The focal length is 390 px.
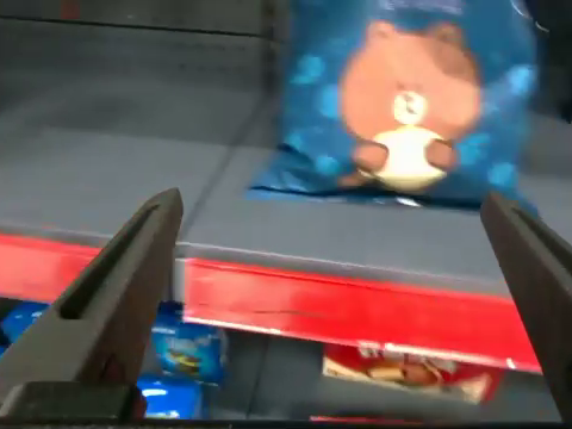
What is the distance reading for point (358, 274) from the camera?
0.789 feet

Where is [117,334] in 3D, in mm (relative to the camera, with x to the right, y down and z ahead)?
(-34, 24, 80)

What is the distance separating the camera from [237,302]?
0.840 ft

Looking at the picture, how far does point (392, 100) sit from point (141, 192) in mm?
198

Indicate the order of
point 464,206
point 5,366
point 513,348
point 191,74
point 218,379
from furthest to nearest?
point 218,379 > point 191,74 > point 464,206 > point 513,348 > point 5,366

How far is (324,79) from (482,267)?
16.3 cm

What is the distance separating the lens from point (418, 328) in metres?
0.24

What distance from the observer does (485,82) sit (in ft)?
0.84

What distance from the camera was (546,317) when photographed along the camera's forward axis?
0.283ft

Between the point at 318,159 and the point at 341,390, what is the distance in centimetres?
46.1

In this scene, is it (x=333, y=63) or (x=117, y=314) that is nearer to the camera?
(x=117, y=314)

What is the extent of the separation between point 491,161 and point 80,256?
28.9 cm

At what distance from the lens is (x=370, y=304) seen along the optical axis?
0.24 metres

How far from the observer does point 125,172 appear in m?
0.33

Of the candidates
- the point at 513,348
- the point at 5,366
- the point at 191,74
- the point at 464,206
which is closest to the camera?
the point at 5,366

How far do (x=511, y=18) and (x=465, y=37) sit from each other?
0.102 feet

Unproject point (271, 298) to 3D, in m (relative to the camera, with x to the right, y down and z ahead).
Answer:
(-0.009, 0.054, 0.250)

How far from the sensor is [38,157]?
0.34 metres

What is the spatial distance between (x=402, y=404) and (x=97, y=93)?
605 mm

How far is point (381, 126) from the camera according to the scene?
0.27m

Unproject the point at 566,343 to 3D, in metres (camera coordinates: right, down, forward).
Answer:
(0.060, 0.027, 0.079)

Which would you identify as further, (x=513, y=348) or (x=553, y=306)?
(x=513, y=348)

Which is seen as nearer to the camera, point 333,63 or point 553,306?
point 553,306
